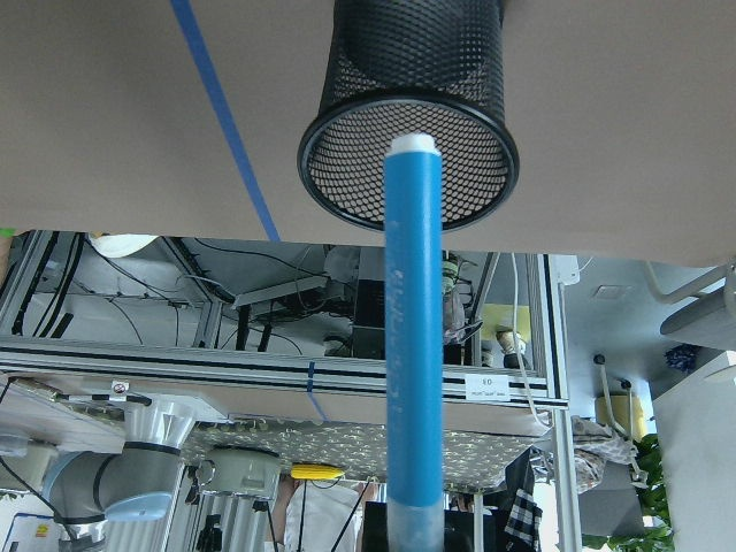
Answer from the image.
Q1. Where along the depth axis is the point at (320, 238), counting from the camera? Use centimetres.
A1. 45.5 centimetres

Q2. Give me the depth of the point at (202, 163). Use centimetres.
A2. 37.9 centimetres

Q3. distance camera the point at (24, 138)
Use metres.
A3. 0.370 metres

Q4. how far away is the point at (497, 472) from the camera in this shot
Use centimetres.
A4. 163.9 centimetres

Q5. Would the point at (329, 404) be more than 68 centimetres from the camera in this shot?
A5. yes

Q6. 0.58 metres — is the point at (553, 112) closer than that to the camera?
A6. yes

